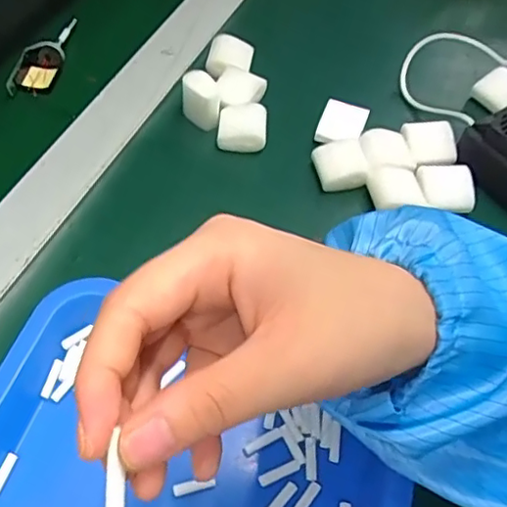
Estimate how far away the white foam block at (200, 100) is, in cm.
47.3
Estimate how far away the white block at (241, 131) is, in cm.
46.6
